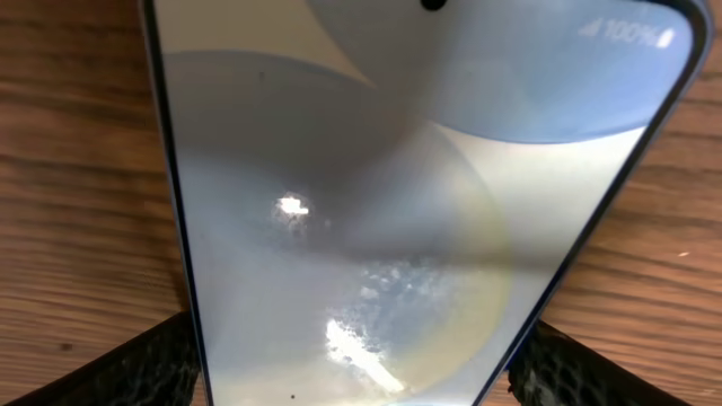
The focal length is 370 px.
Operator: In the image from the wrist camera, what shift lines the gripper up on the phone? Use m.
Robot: 0.01 meters to the right, 0.06 meters up
